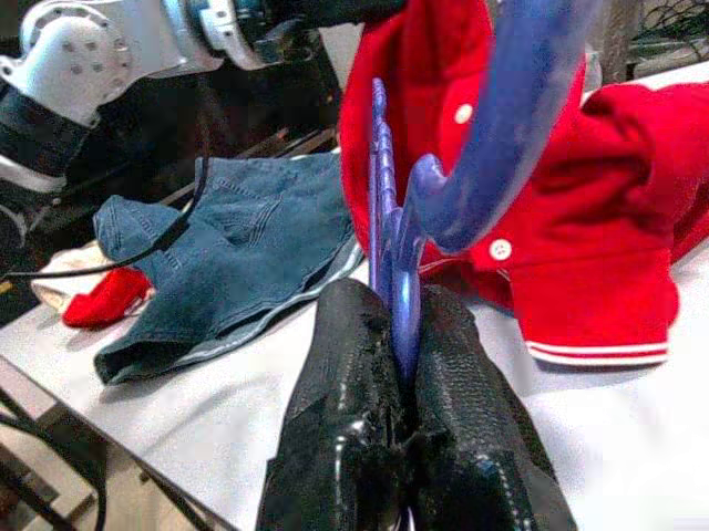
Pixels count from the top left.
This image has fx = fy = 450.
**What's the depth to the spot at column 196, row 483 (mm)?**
277 mm

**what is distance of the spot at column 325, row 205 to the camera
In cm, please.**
50.9 cm

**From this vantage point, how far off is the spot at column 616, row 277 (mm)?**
222 mm

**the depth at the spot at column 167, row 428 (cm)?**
33.5 cm

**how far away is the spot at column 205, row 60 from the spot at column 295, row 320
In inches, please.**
8.5 in

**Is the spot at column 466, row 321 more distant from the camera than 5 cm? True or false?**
true

